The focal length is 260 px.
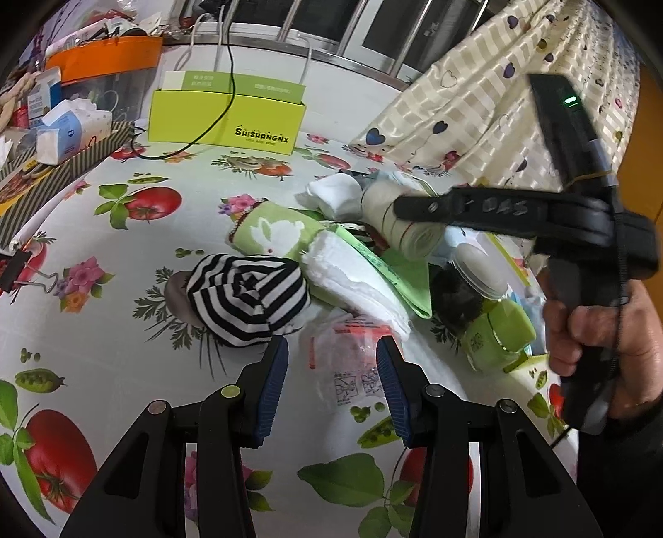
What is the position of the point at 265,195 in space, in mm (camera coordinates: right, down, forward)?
(-77, -99, 288)

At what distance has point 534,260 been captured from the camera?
0.802 m

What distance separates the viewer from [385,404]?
0.509 feet

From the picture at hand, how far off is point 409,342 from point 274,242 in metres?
0.137

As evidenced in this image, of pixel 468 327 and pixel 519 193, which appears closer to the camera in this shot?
pixel 519 193

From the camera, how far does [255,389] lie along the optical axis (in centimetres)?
8.0

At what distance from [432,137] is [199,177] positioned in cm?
55.1

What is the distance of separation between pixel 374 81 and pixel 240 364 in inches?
24.97

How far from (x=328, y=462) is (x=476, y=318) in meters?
0.182

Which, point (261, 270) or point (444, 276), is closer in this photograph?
point (261, 270)

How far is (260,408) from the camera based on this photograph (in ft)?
0.239

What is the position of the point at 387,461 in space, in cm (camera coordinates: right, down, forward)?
(3.6, 11.4, 12.5)

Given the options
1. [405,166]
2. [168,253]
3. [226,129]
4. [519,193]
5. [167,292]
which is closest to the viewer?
[519,193]

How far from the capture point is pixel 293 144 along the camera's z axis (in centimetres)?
40.3

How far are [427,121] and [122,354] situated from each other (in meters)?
0.682

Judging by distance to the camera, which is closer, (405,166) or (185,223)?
(185,223)

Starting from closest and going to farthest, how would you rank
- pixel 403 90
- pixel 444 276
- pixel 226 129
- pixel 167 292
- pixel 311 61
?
pixel 167 292 < pixel 444 276 < pixel 226 129 < pixel 311 61 < pixel 403 90

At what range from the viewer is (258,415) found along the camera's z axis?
70 mm

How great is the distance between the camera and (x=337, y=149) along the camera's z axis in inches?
21.36

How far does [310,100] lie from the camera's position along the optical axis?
491 millimetres

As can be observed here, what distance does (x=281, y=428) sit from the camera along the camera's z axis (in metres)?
0.124

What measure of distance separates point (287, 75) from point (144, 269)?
53.2 cm

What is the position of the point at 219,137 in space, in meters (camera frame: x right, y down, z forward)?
(-0.186, -0.238, 0.355)
